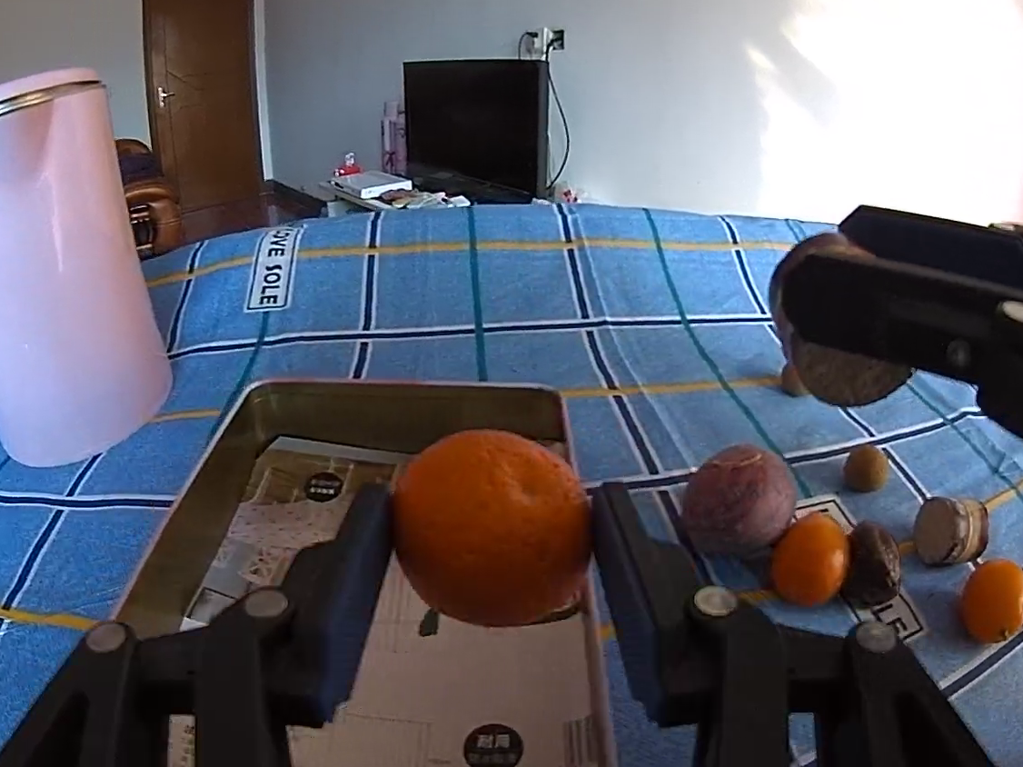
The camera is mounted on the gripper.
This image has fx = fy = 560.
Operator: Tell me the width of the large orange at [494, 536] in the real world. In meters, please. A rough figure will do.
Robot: around 0.04m
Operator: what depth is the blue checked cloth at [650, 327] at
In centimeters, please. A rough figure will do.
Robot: around 39cm
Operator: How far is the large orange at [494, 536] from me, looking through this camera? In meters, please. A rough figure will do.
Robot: around 0.10m
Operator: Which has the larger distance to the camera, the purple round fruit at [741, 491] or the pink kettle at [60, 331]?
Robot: the pink kettle
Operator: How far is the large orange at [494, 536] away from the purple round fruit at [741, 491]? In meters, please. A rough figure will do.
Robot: around 0.13m
